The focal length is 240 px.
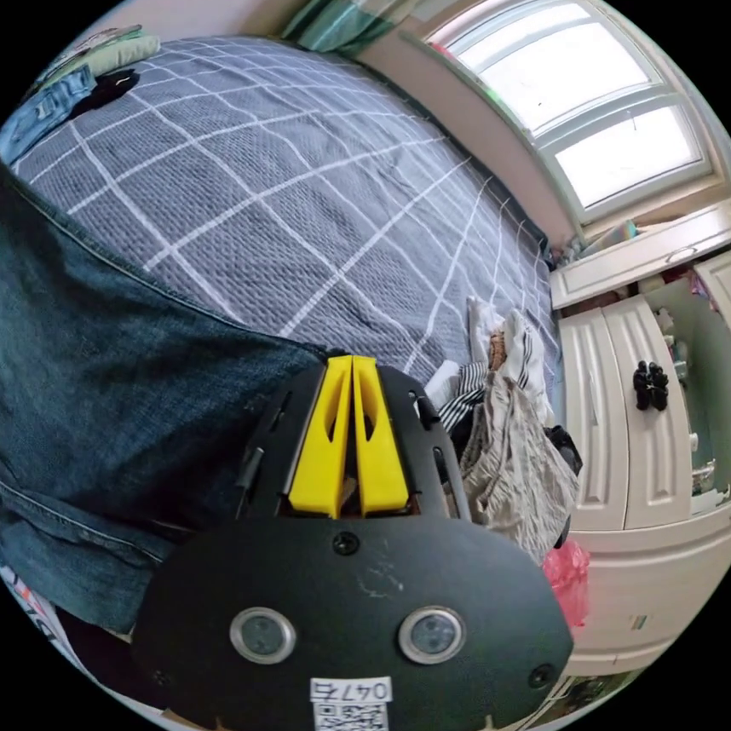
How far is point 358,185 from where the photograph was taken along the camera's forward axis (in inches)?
16.66

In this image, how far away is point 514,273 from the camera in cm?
83.4

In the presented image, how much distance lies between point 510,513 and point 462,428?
0.349 ft

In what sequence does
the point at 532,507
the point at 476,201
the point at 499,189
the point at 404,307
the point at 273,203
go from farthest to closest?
the point at 499,189
the point at 476,201
the point at 404,307
the point at 273,203
the point at 532,507

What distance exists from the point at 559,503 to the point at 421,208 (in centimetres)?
69.1

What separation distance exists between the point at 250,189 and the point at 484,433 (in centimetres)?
44.4

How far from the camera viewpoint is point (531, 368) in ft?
1.52

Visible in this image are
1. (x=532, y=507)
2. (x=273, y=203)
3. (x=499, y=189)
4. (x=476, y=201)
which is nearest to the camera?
(x=532, y=507)

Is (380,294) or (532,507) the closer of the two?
(532,507)

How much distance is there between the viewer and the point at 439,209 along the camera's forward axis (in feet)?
1.96

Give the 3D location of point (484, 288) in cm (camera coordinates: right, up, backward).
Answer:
(34.0, 21.8, -61.4)

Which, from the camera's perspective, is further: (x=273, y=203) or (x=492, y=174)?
(x=492, y=174)

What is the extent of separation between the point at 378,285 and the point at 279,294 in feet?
0.56

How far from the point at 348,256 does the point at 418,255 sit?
18.7 centimetres

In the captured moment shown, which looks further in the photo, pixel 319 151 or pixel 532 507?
pixel 319 151

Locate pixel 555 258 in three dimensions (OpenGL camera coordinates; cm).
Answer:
(124.1, 68.6, -116.9)

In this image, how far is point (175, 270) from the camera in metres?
0.21

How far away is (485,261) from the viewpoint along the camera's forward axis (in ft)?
2.22

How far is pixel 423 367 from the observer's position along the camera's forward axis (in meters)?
0.40

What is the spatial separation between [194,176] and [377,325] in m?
0.37

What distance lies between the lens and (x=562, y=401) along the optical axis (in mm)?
777

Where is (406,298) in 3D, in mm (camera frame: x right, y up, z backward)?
(75, 121, -419)

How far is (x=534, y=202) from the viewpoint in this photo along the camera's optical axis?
1.05 m
